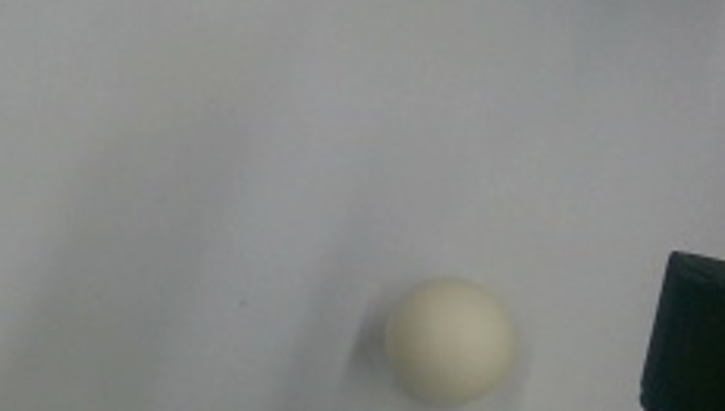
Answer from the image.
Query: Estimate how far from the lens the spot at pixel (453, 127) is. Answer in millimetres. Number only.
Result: 286
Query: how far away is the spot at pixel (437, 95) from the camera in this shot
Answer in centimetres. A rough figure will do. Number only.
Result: 29
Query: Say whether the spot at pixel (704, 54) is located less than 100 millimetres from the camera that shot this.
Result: no
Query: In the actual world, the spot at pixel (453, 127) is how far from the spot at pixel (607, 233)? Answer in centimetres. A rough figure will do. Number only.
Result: 7
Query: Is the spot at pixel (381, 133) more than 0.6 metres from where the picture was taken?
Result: no
